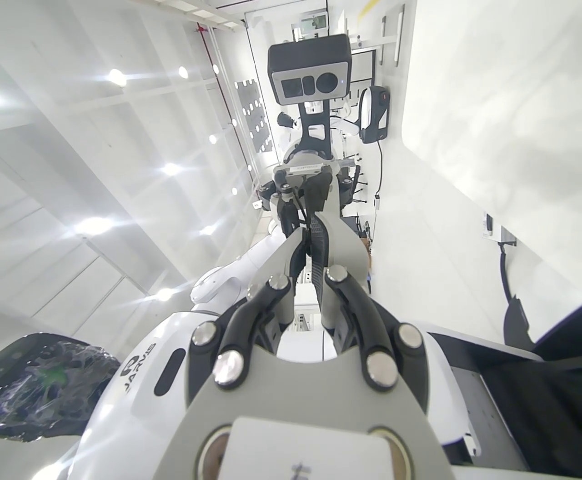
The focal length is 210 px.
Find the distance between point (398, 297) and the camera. 282.0 cm
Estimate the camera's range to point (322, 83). 16.8 cm
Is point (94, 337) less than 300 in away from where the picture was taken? yes
